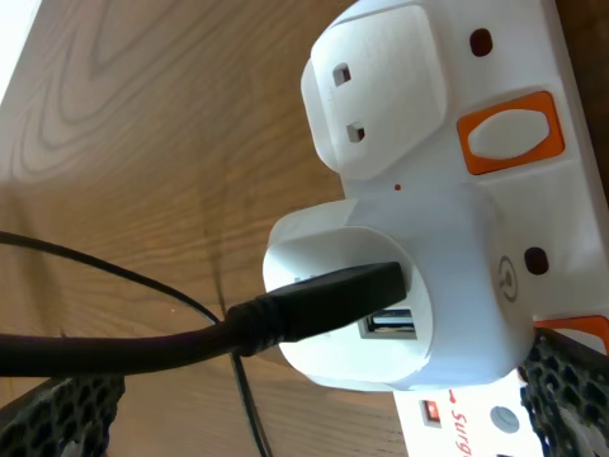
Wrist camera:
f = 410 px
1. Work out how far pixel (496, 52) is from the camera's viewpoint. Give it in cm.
9.8
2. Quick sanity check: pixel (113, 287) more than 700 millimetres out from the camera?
no
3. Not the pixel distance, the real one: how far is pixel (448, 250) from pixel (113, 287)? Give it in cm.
36.3
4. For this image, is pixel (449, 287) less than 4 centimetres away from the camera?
no
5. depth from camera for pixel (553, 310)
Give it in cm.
9.9
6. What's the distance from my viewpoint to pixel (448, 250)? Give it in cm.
8.1
